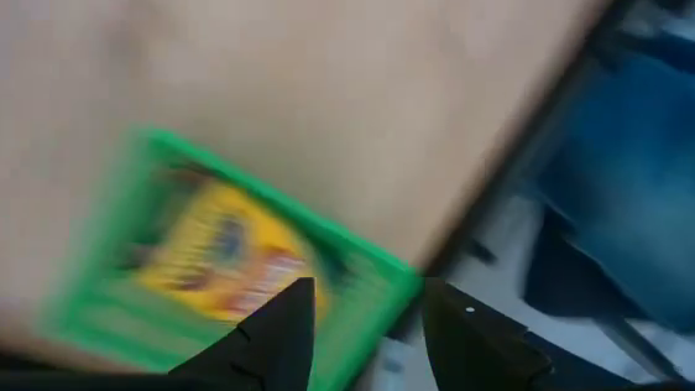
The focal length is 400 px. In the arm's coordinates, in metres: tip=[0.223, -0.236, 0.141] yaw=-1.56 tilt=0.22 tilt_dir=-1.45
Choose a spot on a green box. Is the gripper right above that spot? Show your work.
Green box: at (229, 267)
Where the gripper would land: (294, 182)
Error right in the image ≈ -0.043 m
Error up in the image ≈ -0.047 m
Image right, in the arm's axes = (cos(yaw), sin(yaw)) = (cos(-1.56), sin(-1.56)) = (0.011, -1.000)
Image up, in the arm's axes = (-sin(yaw), cos(yaw)) = (1.000, 0.011)
Move = error right × image right + error up × image up = -0.043 × (0.011, -1.000) + (-0.047) × (1.000, 0.011) = (-0.047, 0.042) m
Goal = tip + move = (0.223, -0.236) + (-0.047, 0.042) = (0.176, -0.194) m
Distance to move = √((-0.047)² + 0.042²) = 0.063 m
Lined up (within 0.02 m)? 0.063 ≥ 0.02, so no
